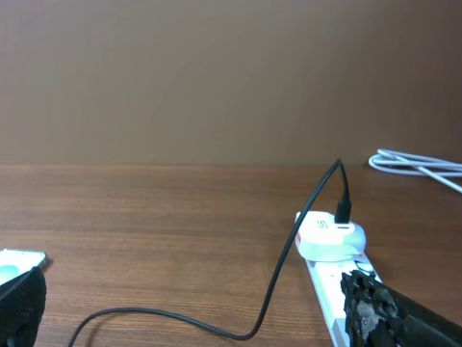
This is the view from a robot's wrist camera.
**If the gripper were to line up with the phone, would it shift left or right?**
Left.

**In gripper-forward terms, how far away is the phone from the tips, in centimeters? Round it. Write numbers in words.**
Twenty-two centimetres.

